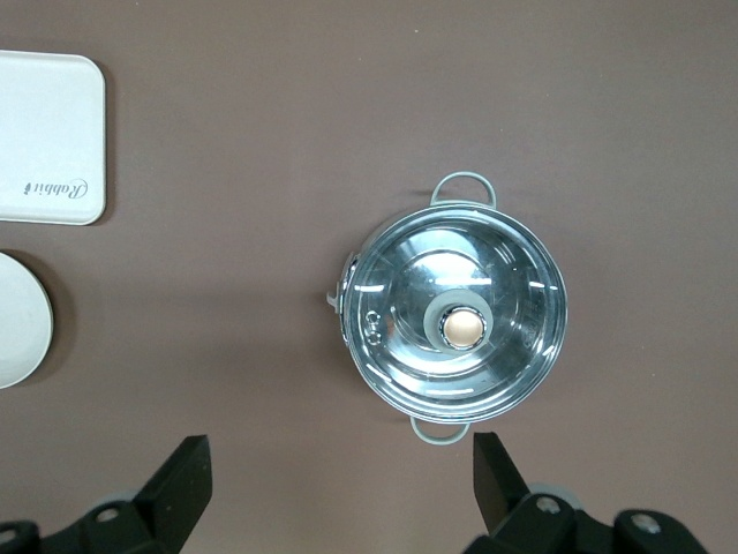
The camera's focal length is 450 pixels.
Which of the spot at pixel [526, 382] and the spot at pixel [241, 140] is the camera farther from? Reply in plain English. Between the spot at pixel [526, 382] and the spot at pixel [241, 140], the more distant from the lens is the spot at pixel [241, 140].
How far into the scene is the spot at pixel [77, 326], counting from the camera? Round it. Reply in plain English. Measured from the camera, the spot at pixel [77, 326] is 63 cm away.
Tell me how far into the scene the spot at pixel [104, 165] sits, measured from the camera. Round it. Reply in plain English. The spot at pixel [104, 165] lies at roughly 60 cm from the camera.
